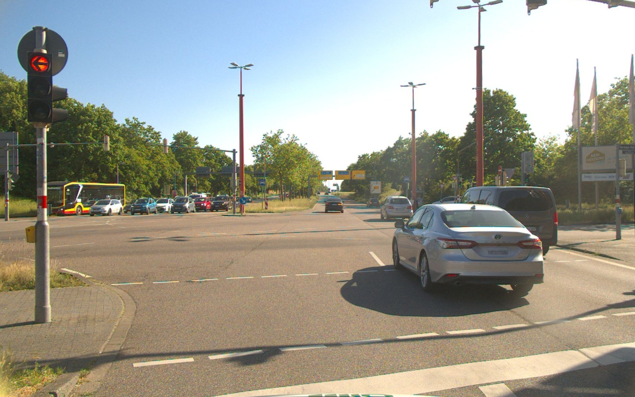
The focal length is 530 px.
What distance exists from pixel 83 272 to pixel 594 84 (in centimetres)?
3663

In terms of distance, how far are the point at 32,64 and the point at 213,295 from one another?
4135mm

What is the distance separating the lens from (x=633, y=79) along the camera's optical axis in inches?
1351

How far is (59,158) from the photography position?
65644 mm

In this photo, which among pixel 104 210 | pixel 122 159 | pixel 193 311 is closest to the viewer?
pixel 193 311

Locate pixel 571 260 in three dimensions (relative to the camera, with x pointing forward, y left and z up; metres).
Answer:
(13.62, -6.34, -1.59)

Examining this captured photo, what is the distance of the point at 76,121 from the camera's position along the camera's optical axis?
210 ft

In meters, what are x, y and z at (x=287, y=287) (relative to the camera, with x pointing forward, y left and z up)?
(9.35, 0.62, -1.54)

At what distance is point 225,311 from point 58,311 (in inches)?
89.3

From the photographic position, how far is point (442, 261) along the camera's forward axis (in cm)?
825

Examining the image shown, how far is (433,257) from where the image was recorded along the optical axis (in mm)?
8597

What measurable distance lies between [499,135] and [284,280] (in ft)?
202

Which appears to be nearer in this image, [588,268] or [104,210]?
[588,268]

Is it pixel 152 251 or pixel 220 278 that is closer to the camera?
pixel 220 278

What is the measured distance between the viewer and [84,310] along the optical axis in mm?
7383

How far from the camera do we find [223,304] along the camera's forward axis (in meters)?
7.86

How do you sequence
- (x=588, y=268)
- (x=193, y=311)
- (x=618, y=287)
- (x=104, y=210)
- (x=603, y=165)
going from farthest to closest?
1. (x=104, y=210)
2. (x=603, y=165)
3. (x=588, y=268)
4. (x=618, y=287)
5. (x=193, y=311)

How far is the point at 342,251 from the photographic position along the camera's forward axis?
15391mm

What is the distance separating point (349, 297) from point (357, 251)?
701 cm

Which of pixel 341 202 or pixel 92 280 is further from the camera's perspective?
pixel 341 202

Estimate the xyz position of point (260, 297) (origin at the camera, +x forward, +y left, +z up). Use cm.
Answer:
(846, 99, -155)

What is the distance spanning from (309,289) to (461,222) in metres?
2.83

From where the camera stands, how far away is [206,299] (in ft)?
27.2
